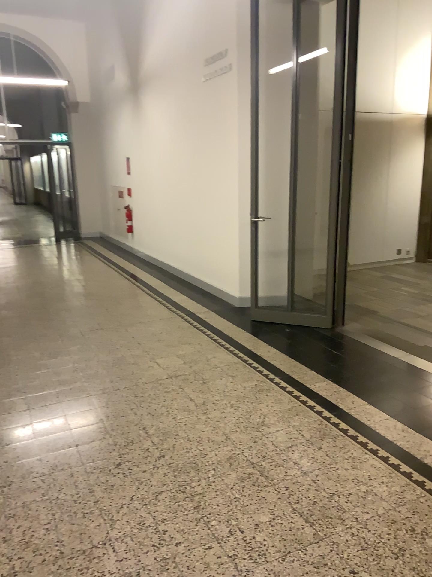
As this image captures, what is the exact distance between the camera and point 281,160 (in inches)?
175

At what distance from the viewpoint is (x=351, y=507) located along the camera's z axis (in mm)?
2193

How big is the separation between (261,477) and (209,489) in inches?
10.7

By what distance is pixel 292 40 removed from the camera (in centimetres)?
414

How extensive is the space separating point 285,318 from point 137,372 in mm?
1787

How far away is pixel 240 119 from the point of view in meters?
4.58

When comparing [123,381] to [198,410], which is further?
[123,381]

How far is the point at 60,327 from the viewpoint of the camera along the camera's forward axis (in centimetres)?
472

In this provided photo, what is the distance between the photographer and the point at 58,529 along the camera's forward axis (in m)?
2.10

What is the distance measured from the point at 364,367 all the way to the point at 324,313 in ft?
3.64

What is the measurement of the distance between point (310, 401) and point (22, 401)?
6.38ft

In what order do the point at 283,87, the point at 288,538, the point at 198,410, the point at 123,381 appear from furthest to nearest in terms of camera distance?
1. the point at 283,87
2. the point at 123,381
3. the point at 198,410
4. the point at 288,538

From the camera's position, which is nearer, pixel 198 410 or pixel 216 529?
pixel 216 529

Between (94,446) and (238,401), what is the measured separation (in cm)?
99

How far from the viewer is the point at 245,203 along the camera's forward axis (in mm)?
4680

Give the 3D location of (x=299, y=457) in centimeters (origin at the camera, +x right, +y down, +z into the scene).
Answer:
(45, 94, 258)

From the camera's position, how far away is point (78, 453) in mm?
2646

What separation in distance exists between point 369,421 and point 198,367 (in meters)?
1.38

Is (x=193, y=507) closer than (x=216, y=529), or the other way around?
(x=216, y=529)

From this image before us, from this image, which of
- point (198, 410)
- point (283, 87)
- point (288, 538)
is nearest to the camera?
point (288, 538)

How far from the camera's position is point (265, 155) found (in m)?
4.47

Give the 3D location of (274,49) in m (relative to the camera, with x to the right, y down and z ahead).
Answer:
(0.52, -2.04, 4.23)

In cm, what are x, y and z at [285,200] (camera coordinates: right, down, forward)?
(67, -77, 454)
